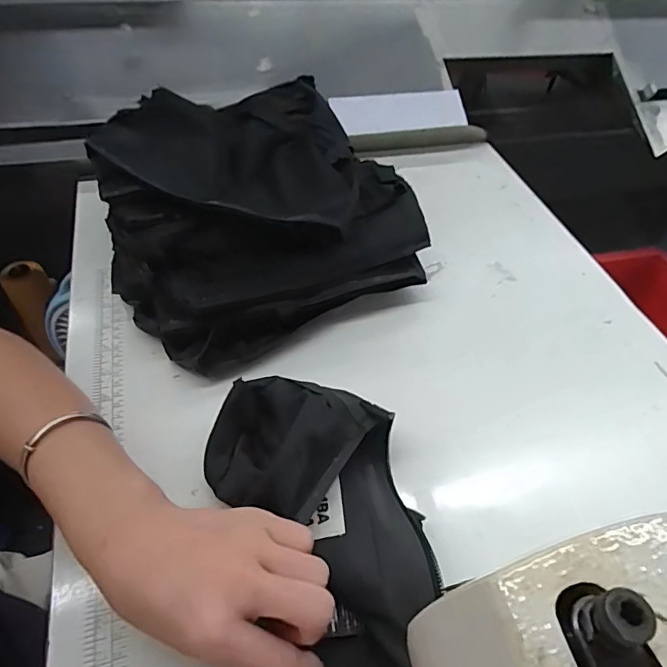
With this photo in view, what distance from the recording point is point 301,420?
0.295 meters

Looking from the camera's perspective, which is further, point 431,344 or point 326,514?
point 431,344

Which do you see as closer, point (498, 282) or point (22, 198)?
point (498, 282)

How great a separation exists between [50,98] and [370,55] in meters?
0.634

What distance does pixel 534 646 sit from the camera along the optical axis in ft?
0.339

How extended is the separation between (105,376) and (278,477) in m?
0.191

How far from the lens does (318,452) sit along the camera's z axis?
0.299 meters

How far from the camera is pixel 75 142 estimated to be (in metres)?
0.709

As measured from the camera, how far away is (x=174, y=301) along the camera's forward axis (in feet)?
1.265

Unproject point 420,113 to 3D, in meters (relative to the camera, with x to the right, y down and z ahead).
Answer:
(0.151, -0.381, 0.841)

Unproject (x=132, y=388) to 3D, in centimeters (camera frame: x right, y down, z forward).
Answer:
(-16.0, 4.4, 38.7)

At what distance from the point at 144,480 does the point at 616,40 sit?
3.582 feet

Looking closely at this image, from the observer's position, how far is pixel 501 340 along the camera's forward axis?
45.0cm

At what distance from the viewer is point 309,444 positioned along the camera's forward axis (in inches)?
11.64

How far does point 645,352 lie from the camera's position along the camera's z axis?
1.460 ft

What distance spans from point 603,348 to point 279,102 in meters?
0.404

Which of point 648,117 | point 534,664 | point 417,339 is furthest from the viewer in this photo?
point 648,117

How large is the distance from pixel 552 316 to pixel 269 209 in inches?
11.39

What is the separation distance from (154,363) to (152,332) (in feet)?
0.086

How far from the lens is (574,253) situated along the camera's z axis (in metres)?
0.530

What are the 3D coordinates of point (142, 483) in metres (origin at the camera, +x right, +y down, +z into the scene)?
(-0.110, 0.086, 0.279)

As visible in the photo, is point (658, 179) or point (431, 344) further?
point (658, 179)

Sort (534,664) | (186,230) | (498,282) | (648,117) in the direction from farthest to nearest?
(648,117) > (498,282) > (186,230) > (534,664)
